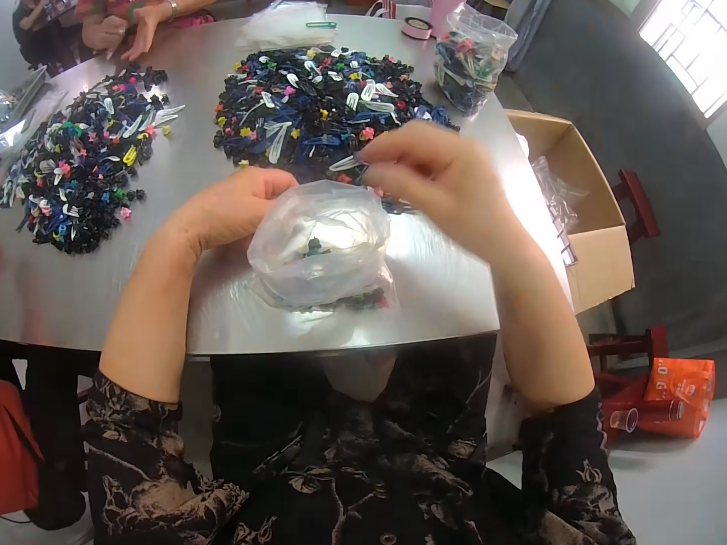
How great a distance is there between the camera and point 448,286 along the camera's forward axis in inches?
15.38

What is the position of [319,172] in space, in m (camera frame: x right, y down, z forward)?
(-0.050, -0.114, 0.338)

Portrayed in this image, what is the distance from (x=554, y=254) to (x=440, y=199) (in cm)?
29.7

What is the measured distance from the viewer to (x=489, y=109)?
448mm

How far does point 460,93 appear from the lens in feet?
1.395

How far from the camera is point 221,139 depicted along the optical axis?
0.353m

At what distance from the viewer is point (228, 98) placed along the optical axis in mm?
365

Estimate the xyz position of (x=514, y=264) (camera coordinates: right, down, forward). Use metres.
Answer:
(0.113, -0.006, 0.213)

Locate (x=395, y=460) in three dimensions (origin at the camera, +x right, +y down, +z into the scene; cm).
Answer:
(4.0, 22.5, 31.9)

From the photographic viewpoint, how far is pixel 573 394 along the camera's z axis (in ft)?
0.776

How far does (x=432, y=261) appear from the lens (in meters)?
0.392

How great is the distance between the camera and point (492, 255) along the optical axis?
0.696 ft

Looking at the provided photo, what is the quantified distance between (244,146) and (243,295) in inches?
7.47

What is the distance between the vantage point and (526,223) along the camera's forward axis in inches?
15.23
